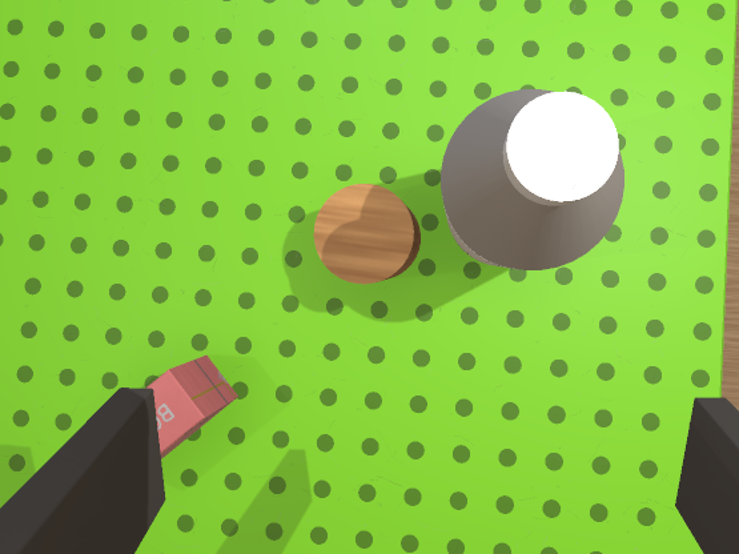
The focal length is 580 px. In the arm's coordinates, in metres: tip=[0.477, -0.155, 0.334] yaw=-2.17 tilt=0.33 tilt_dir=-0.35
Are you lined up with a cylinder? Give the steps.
Cylinder: pixel (366, 235)
Where the gripper would land: (447, 315)
Offset right in the picture ≈ -0.043 m
Offset up in the picture ≈ 0.047 m
Picture right, in the arm's axes = (cos(yaw), sin(yaw)) = (cos(-2.17), sin(-2.17)) = (-0.564, -0.826)
Picture up, in the arm's axes = (-sin(yaw), cos(yaw)) = (0.826, -0.564)
Move = offset right · picture right + offset up · picture up = -0.043 · (-0.564, -0.826) + 0.047 · (0.826, -0.564) = (0.063, 0.009) m
Target = tip + move = (0.477, -0.155) + (0.063, 0.009) = (0.540, -0.146) m
Length of the move = √(0.063² + 0.009²) = 0.064 m
Lined up (within 0.02 m)? 0.064 ≥ 0.02, so no
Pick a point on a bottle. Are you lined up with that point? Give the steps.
Bottle: pixel (543, 168)
Where the gripper would land: (447, 315)
Offset right in the picture ≈ 0.028 m
Offset up in the picture ≈ 0.060 m
Picture right, in the arm's axes = (cos(yaw), sin(yaw)) = (cos(-2.17), sin(-2.17)) = (-0.564, -0.826)
Picture up, in the arm's axes = (-sin(yaw), cos(yaw)) = (0.826, -0.564)
Move = offset right · picture right + offset up · picture up = 0.028 · (-0.564, -0.826) + 0.060 · (0.826, -0.564) = (0.034, -0.057) m
Target = tip + move = (0.477, -0.155) + (0.034, -0.057) = (0.511, -0.212) m
Length of the move = √(0.034² + (-0.057)²) = 0.066 m
Lined up (within 0.02 m)? 0.066 ≥ 0.02, so no
